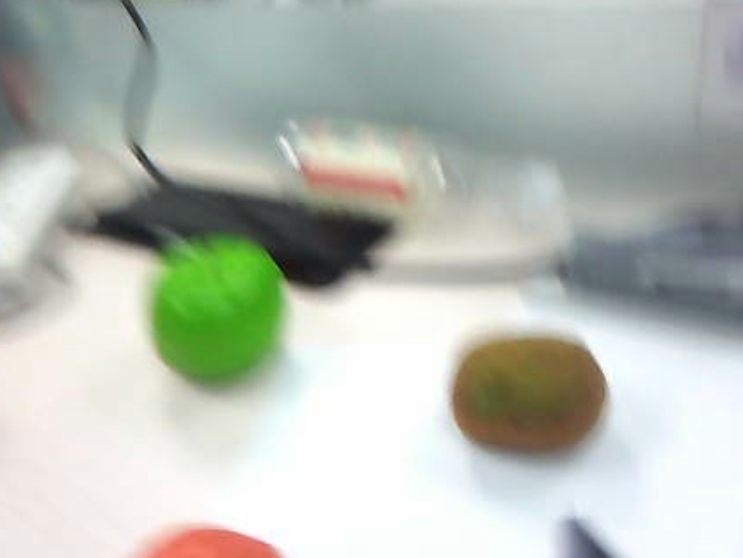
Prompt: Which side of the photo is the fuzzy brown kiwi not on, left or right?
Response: left

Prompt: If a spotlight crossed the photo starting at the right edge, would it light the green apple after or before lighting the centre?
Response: after

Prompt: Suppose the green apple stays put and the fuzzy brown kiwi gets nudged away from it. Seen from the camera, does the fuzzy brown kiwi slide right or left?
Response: right

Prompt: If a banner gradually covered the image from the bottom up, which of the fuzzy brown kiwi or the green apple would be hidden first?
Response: the fuzzy brown kiwi

